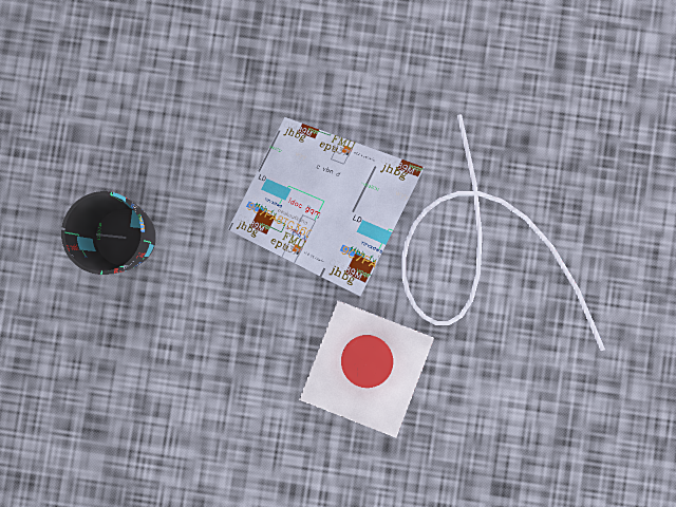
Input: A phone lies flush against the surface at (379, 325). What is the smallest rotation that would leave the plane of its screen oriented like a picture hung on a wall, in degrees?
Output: 90
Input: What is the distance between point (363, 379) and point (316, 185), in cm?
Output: 16
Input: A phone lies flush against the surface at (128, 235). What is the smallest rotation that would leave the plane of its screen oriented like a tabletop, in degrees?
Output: 0
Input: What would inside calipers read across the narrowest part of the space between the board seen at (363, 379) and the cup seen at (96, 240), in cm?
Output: 15
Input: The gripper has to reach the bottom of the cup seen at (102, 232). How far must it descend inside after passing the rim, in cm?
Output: 5
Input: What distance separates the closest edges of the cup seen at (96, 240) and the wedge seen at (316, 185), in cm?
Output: 6
